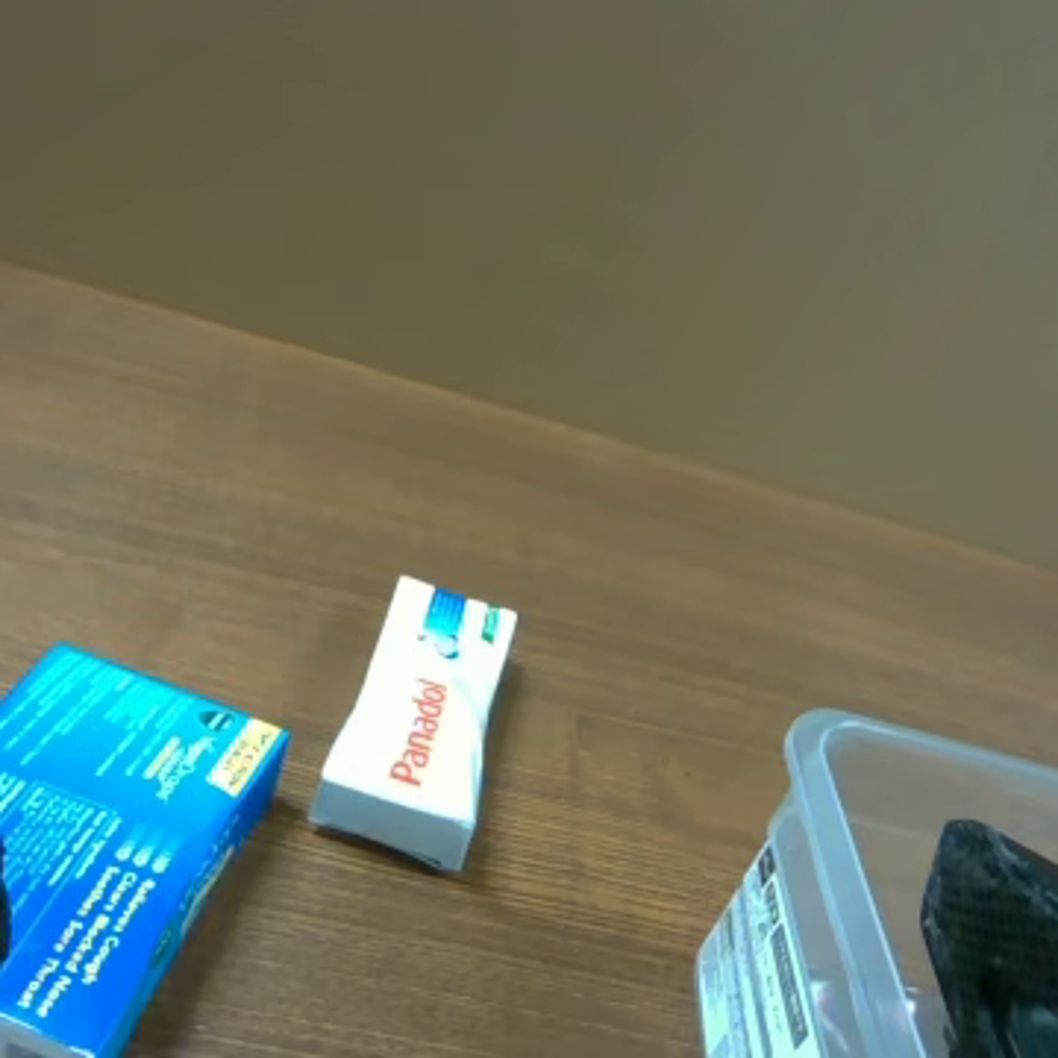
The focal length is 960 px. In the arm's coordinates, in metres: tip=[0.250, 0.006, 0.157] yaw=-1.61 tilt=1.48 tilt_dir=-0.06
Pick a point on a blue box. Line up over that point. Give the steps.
Blue box: pixel (121, 774)
Where the gripper would land: below the image
Gap right in the image ~ -0.059 m
Gap up in the image ~ 0.123 m
Image right, in the arm's axes = (cos(yaw), sin(yaw)) = (cos(-1.61), sin(-1.61)) = (-0.039, -0.999)
Image up, in the arm's axes = (-sin(yaw), cos(yaw)) = (0.999, -0.039)
Move = gap right * image right + gap up * image up = -0.059 * (-0.039, -0.999) + 0.123 * (0.999, -0.039) = (0.125, 0.054) m
Target = tip + move = (0.250, 0.006) + (0.125, 0.054) = (0.375, 0.060) m
Length of the move = sqrt(0.125**2 + 0.054**2) = 0.136 m
Lined up before moving (within 0.02 m)? 0.136 >= 0.02, so no
